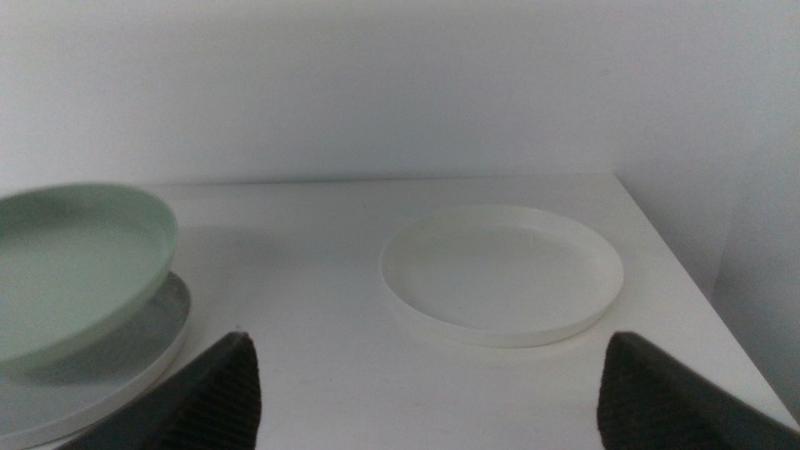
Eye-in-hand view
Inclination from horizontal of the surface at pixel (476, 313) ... 1°
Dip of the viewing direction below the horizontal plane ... 28°
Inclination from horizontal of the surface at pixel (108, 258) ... 22°
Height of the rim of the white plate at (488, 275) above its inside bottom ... 0.016 meters
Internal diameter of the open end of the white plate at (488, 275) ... 0.177 meters
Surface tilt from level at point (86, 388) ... 6°
